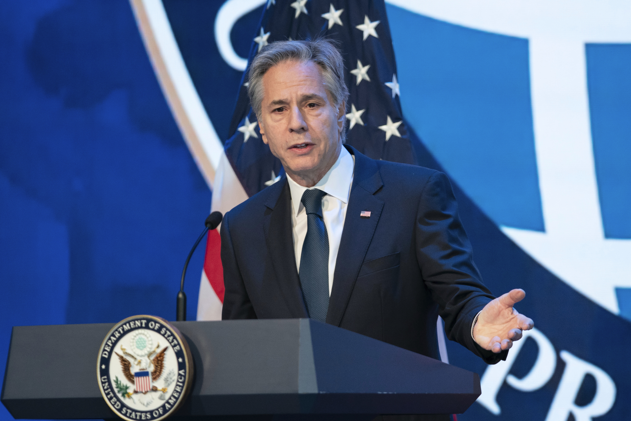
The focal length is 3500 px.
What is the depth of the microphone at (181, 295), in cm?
601.4
